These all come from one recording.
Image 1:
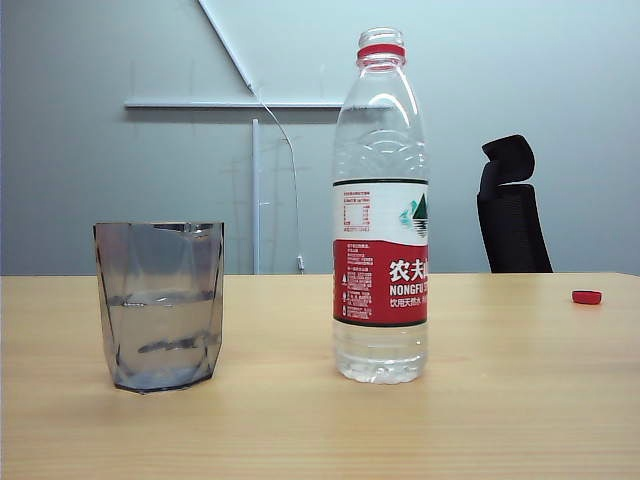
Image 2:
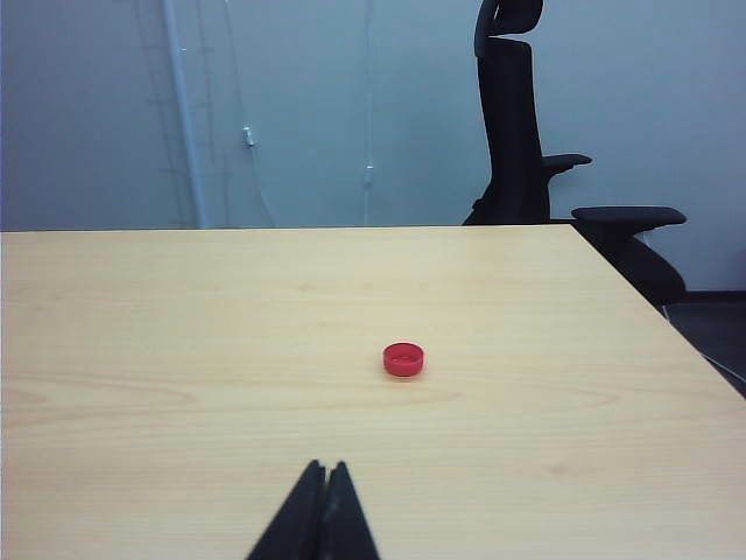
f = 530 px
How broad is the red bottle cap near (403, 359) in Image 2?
33 mm
